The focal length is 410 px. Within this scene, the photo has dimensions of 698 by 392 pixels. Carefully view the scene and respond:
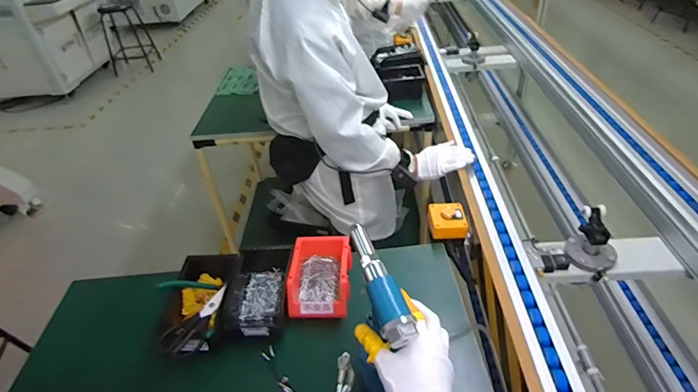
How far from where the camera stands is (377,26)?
6.246ft

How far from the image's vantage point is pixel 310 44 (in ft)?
2.85

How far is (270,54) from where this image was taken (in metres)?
0.92

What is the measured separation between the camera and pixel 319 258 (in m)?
0.85

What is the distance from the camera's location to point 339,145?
96.1 cm

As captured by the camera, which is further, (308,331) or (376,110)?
(376,110)

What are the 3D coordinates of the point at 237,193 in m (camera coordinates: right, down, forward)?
(-0.691, -0.015, 2.559)

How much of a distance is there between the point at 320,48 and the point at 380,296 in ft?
1.94

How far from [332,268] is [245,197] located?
191.6cm

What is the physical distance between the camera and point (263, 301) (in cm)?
82.2

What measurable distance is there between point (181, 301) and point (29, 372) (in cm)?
28.6

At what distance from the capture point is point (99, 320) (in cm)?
80.8

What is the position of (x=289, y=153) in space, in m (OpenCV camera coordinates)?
(-0.171, -0.123, 1.187)

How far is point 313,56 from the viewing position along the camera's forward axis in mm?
870

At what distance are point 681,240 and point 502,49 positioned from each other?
1.54m

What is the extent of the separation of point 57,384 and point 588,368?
1297mm

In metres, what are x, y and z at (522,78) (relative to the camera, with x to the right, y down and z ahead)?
(1.009, -0.682, 2.407)

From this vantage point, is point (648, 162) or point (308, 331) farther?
point (648, 162)

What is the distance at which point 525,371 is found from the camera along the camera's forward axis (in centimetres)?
67.0

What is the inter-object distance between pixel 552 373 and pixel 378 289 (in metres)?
0.38

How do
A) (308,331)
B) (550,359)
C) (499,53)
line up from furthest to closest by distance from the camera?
(499,53) > (308,331) > (550,359)

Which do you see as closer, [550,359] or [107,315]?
[550,359]

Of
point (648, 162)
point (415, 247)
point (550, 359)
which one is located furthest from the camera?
point (648, 162)
